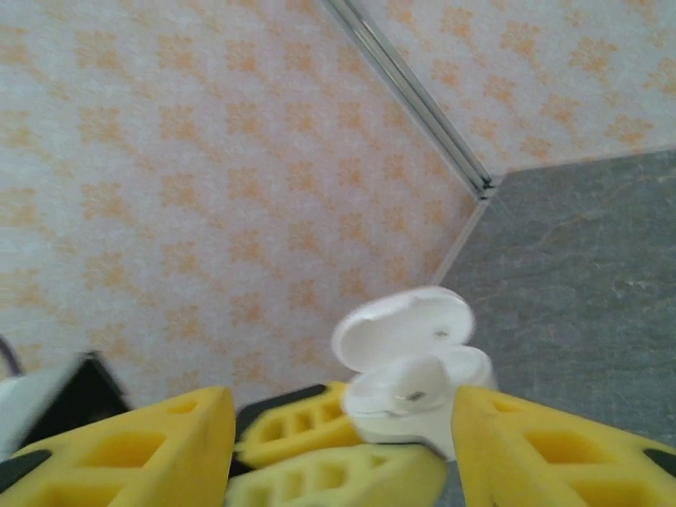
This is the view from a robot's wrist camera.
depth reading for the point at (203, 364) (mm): 604
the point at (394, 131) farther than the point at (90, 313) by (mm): 223
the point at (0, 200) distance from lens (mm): 481
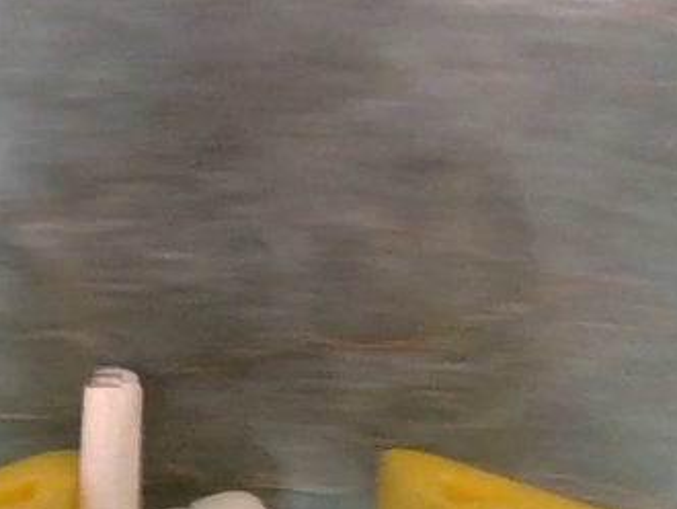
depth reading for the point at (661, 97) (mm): 80
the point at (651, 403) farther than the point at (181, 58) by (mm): 21
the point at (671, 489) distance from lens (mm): 101
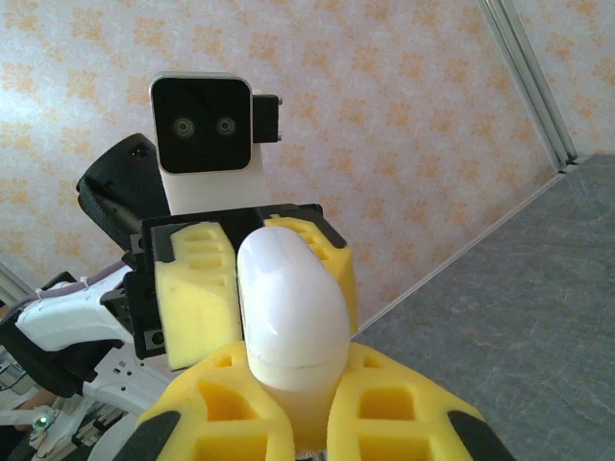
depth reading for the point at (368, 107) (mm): 721
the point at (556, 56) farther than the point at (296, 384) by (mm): 610
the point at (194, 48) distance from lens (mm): 641
